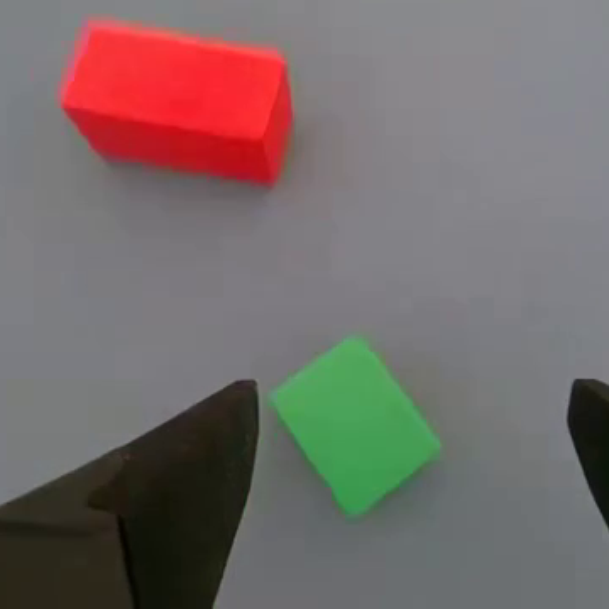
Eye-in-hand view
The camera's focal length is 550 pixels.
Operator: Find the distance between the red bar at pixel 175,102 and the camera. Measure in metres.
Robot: around 0.158 metres
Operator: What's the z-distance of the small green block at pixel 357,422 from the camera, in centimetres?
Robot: around 14.5 centimetres
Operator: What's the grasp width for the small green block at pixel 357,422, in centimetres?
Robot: around 3.1 centimetres
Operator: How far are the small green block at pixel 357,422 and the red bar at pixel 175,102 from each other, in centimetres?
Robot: around 10.5 centimetres
